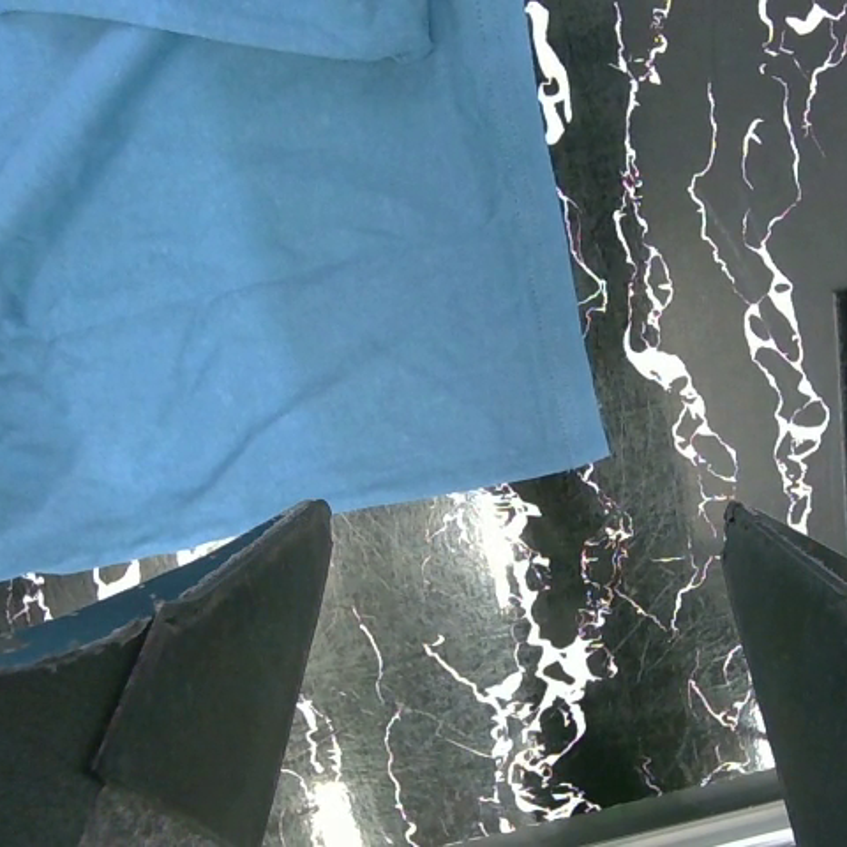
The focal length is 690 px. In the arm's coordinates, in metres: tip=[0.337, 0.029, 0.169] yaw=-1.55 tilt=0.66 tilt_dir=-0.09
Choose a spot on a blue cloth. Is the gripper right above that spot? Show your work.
Blue cloth: at (265, 281)
Spot straight below the gripper: (493, 398)
Gap right in the image: about -0.092 m
Gap up in the image: about 0.052 m
Image right, in the arm's axes = (cos(yaw), sin(yaw)) = (cos(-1.55), sin(-1.55)) = (0.021, -1.000)
Image up, in the arm's axes = (-sin(yaw), cos(yaw)) = (1.000, 0.021)
Move = gap right * image right + gap up * image up = -0.092 * (0.021, -1.000) + 0.052 * (1.000, 0.021) = (0.050, 0.093) m
New position = tip + move = (0.337, 0.029) + (0.050, 0.093) = (0.387, 0.122) m
Length of the move = sqrt(0.050^2 + 0.093^2) = 0.106 m
Lined up (within 0.02 m)? 0.106 >= 0.02, so no
